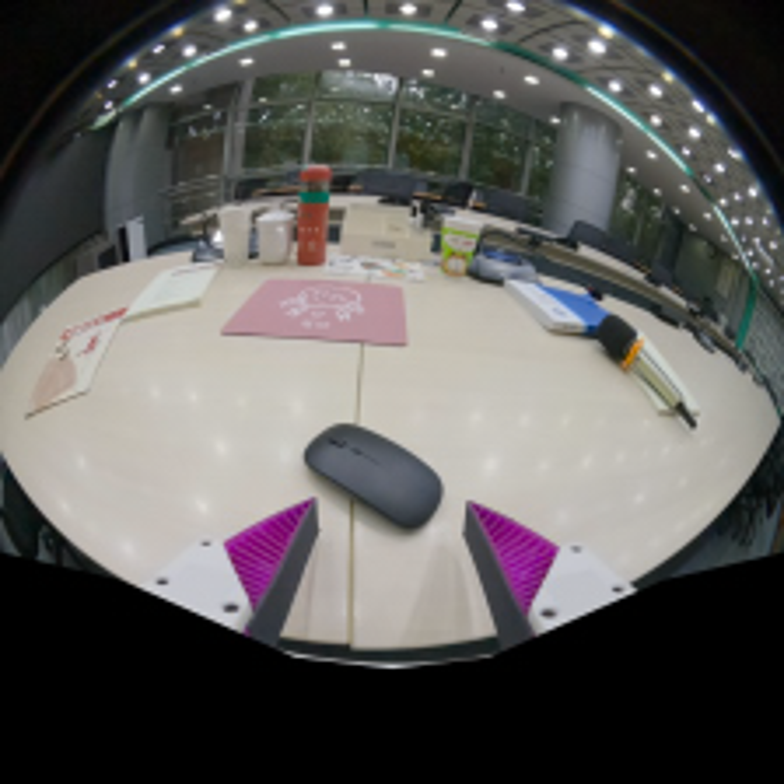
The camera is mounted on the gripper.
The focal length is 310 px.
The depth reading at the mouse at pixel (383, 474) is 0.215 meters.
